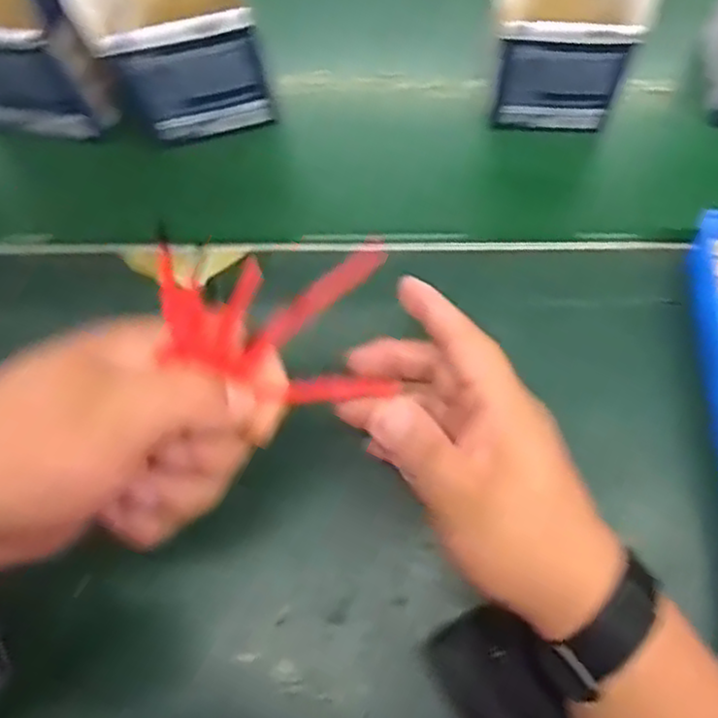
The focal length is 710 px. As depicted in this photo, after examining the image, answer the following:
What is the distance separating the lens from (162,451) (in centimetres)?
28.0

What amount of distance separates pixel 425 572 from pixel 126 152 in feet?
1.45

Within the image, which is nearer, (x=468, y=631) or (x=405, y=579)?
(x=468, y=631)

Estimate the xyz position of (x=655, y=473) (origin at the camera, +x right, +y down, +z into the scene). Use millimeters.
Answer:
(165, 62, 379)

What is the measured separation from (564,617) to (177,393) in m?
0.17

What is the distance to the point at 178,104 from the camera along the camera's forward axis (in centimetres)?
43.0

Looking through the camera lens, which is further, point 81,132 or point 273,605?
point 81,132

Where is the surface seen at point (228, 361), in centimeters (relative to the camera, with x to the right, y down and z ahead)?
(-4.7, -0.1, 28.8)

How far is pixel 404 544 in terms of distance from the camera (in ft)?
1.27

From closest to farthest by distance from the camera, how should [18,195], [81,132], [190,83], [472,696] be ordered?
[472,696] < [190,83] < [81,132] < [18,195]

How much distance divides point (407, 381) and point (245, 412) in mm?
104

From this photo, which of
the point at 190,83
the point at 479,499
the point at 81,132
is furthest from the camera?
the point at 81,132

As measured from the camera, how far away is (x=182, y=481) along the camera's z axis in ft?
0.96

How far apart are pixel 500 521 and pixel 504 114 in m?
0.28

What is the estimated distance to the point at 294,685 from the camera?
37.1 centimetres

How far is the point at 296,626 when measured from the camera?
15.07 inches

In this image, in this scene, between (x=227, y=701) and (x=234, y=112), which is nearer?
(x=227, y=701)

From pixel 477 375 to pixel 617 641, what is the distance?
11.9 cm

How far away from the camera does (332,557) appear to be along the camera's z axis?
39.2 centimetres

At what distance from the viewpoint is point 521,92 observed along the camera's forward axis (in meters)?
0.42

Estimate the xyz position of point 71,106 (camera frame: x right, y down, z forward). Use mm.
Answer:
(-173, -159, 454)

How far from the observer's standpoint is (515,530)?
28.7 cm

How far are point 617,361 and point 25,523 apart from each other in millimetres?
288
